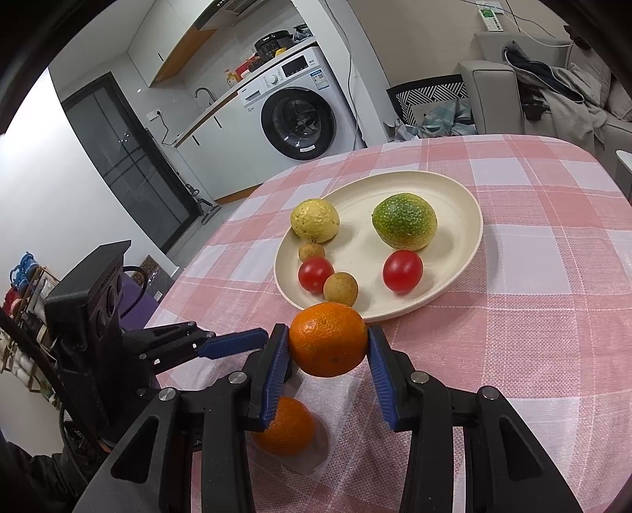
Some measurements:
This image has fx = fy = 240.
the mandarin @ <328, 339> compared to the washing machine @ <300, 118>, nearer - the mandarin
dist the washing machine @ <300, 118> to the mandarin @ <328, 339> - 161.5 cm
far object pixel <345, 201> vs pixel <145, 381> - pixel <345, 201>
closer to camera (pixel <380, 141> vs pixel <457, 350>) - pixel <457, 350>
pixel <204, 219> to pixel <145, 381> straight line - 238.2 cm
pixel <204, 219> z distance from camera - 215.5 cm
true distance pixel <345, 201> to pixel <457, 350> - 21.3 cm
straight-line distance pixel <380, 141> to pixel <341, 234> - 116.2 cm
